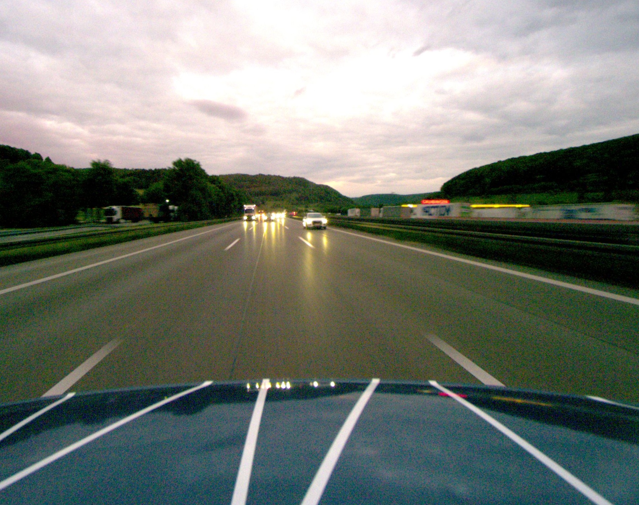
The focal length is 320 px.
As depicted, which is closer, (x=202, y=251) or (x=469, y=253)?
(x=469, y=253)

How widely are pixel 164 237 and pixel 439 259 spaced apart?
19051mm

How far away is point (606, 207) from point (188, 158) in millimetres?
63034

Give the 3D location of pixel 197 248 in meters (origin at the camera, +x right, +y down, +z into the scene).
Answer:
(-6.17, -0.19, 15.60)

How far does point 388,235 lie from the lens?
21135mm

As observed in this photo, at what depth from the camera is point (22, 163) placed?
167 ft

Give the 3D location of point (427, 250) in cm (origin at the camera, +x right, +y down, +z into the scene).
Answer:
(426, -17, 1424)

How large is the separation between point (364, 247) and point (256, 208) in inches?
2475

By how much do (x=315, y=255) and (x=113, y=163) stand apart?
2990 inches

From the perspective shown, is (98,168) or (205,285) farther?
(98,168)

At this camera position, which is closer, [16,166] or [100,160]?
[16,166]

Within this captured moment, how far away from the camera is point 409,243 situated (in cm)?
1724

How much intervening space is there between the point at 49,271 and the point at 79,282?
277 centimetres

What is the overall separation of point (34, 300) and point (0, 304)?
562mm

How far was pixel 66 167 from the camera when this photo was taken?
2317 inches

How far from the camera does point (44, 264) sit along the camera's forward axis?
1061cm

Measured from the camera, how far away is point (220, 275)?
8.67 metres

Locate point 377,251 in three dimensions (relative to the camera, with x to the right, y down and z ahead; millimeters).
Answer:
(2206, -96, 13670)

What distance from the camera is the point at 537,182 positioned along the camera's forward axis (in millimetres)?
45149

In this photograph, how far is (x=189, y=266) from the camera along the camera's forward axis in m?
10.2

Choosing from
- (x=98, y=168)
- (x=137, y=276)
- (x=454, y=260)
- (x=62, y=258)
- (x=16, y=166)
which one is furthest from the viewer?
(x=98, y=168)

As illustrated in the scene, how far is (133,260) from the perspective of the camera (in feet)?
38.1

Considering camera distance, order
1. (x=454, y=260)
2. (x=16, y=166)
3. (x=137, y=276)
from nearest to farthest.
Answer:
(x=137, y=276), (x=454, y=260), (x=16, y=166)
